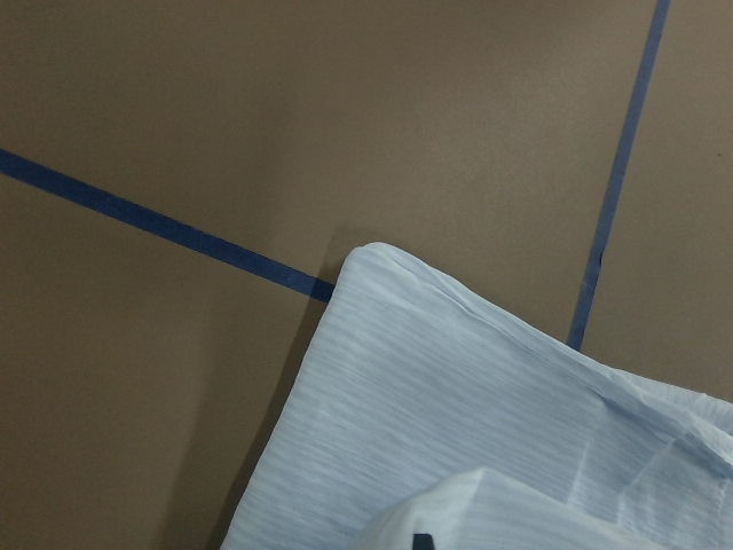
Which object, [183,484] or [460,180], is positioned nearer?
[183,484]

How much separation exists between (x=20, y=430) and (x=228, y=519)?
0.097m

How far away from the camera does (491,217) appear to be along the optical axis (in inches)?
11.76

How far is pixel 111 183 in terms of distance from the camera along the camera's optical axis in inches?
9.58

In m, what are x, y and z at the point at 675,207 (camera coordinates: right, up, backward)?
(0.196, 0.045, -0.339)

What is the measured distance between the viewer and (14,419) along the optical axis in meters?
0.223

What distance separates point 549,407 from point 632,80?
0.693ft

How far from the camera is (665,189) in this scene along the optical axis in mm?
338

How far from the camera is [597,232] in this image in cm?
31.9

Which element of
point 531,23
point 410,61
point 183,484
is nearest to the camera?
point 183,484

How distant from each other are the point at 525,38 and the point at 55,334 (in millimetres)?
296

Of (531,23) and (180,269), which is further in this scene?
(531,23)

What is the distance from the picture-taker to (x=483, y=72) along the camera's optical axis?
306 millimetres

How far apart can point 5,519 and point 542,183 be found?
310 millimetres

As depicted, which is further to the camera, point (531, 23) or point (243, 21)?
point (531, 23)

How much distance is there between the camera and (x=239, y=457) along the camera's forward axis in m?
0.247

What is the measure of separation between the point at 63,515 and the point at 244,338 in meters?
0.105

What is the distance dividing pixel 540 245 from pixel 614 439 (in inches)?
4.73

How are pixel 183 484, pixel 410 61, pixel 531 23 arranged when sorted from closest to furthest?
pixel 183 484, pixel 410 61, pixel 531 23

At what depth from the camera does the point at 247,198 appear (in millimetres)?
261

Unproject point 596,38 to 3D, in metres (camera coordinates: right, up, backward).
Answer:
(0.142, 0.149, -0.330)

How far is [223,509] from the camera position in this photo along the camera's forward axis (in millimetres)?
244

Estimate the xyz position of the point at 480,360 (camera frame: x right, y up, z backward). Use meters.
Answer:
(0.061, -0.044, -0.287)
